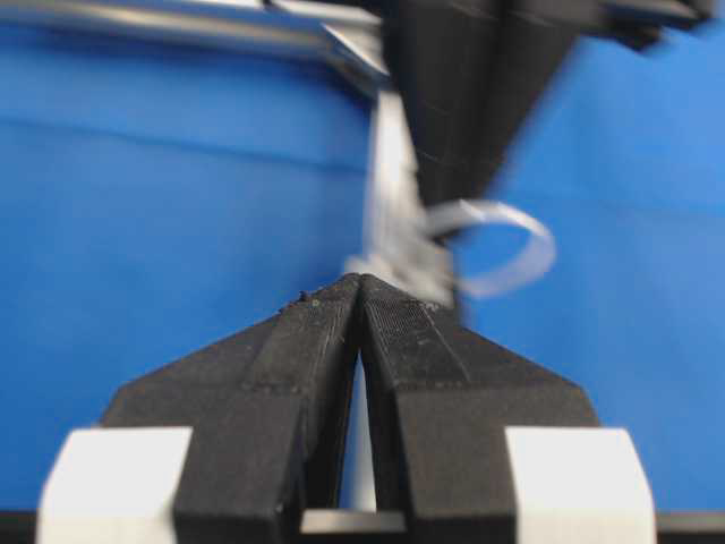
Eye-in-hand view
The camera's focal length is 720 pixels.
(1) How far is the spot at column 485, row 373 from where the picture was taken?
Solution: The camera is 8.1 centimeters from the spot at column 485, row 373.
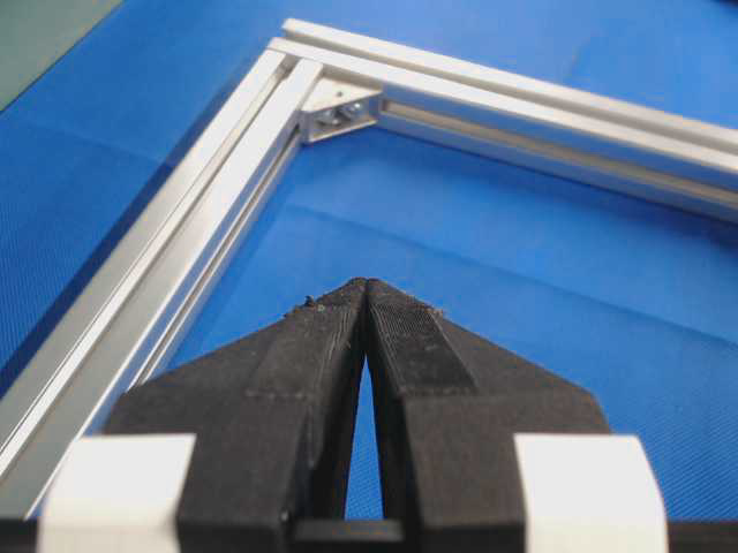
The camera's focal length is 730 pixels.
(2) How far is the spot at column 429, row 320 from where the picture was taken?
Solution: The camera is 11.3 centimeters from the spot at column 429, row 320.
